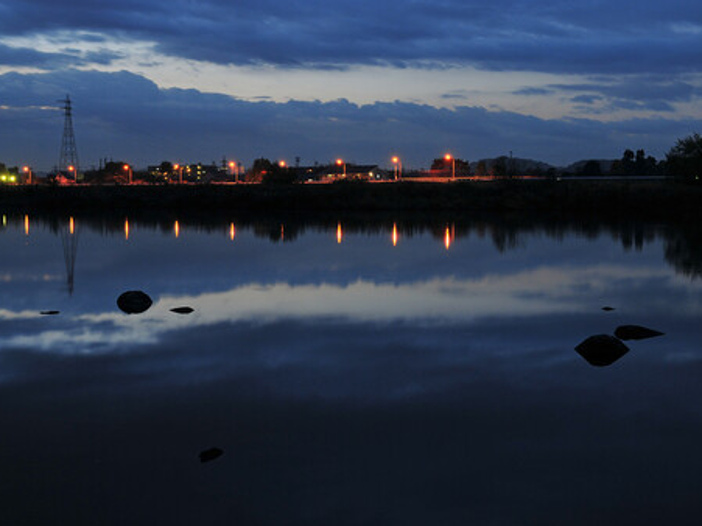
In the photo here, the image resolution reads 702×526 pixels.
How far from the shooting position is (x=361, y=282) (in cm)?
3364

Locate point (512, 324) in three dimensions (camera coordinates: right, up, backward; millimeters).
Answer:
(5478, -2078, -23835)

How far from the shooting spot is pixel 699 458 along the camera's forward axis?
40.4 ft

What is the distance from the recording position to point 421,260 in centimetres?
4212

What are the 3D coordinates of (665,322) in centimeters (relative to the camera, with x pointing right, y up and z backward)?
(1070, -204, -2403)

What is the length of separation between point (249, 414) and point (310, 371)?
3646mm

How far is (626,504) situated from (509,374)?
7.05m

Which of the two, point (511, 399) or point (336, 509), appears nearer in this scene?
point (336, 509)

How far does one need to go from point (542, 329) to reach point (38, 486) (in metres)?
16.4

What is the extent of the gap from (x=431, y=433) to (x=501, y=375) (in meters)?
4.61

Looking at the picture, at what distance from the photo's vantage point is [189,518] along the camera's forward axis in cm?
1003

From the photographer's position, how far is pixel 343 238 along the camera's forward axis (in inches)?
2235

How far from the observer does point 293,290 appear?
3152 cm

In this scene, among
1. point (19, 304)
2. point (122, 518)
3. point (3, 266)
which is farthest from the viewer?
point (3, 266)

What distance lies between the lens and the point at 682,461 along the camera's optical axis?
12.2m

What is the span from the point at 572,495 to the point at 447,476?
192cm

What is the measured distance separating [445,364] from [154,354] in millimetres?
7890

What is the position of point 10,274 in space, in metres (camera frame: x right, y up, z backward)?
(-17.90, -0.61, -36.66)

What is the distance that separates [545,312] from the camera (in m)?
26.1

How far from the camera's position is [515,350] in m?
20.0

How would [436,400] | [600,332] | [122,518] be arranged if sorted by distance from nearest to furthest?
1. [122,518]
2. [436,400]
3. [600,332]

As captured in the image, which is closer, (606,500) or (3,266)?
(606,500)
